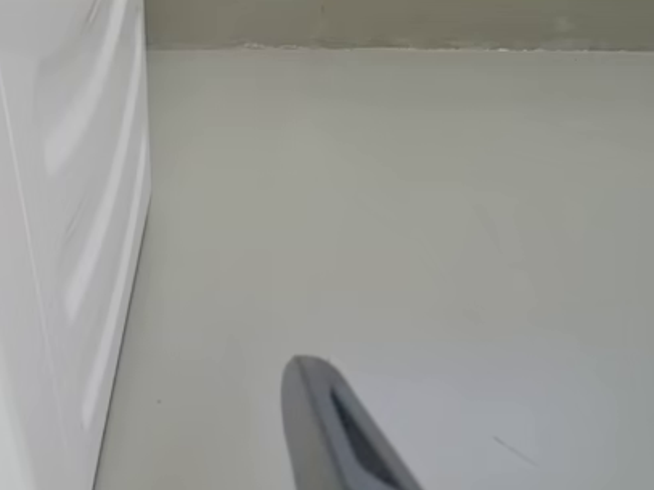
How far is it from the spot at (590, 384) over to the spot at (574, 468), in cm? around 7.7 centimetres
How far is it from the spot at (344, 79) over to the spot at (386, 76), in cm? around 4.6 centimetres
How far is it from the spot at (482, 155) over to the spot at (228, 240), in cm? around 27.5 centimetres
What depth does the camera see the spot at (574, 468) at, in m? around 0.553 metres
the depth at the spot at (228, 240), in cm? around 68.8 centimetres
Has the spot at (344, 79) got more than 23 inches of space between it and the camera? yes
